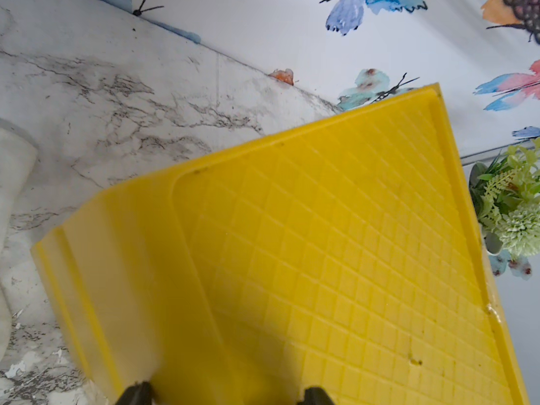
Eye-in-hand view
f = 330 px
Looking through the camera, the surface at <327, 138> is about 117 mm away.
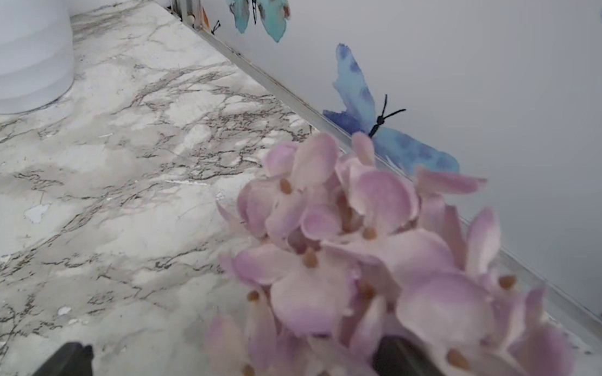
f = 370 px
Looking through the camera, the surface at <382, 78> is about 324 mm away.
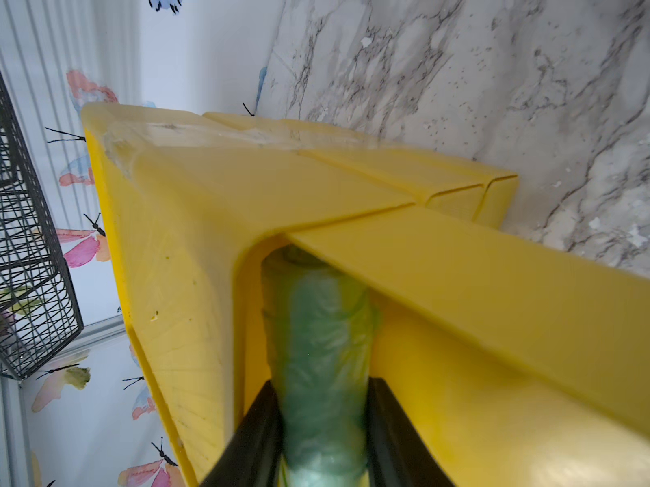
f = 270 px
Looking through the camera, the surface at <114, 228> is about 192 mm away.
